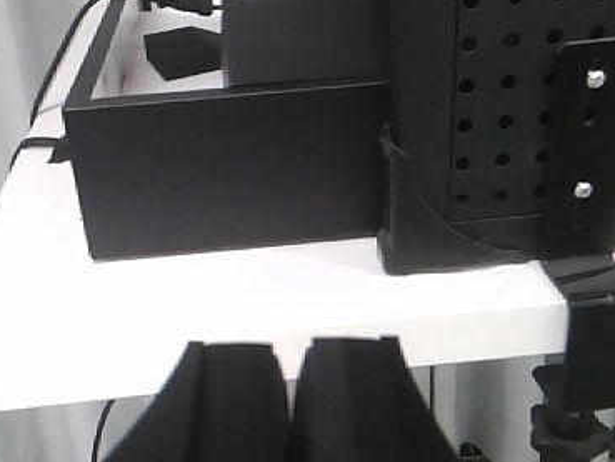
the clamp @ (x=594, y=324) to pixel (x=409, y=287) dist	7.1 centimeters
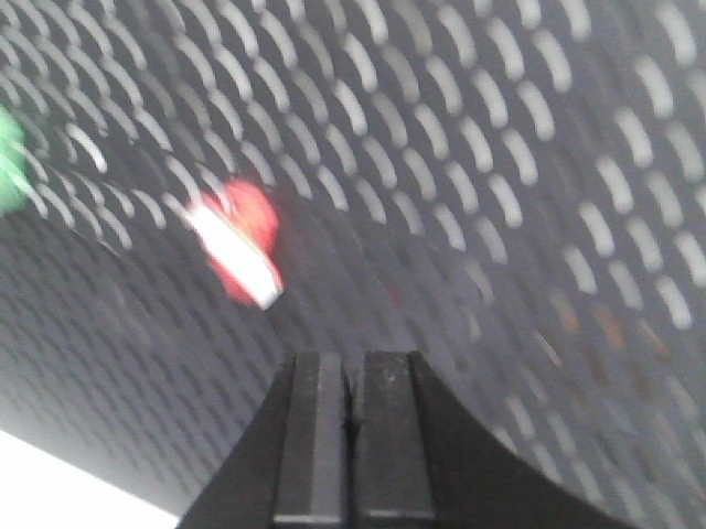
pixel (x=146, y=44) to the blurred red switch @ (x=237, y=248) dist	9.1 centimeters
